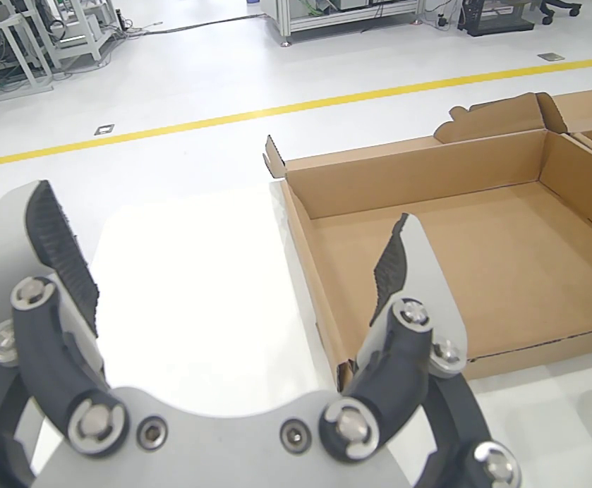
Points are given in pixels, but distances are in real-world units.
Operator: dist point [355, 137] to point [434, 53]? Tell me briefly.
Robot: The 3D distance between point [355, 137] and point [434, 53] comes to 1.22m.
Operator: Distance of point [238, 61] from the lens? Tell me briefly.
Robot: The camera sees point [238, 61] at a depth of 2.58m.
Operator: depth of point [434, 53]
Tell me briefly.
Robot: The distance between the lens and point [434, 53] is 2.42m.
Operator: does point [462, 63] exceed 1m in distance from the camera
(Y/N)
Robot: Y
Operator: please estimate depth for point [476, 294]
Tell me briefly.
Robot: Along the camera's viewing axis, point [476, 294] is 0.35m out.
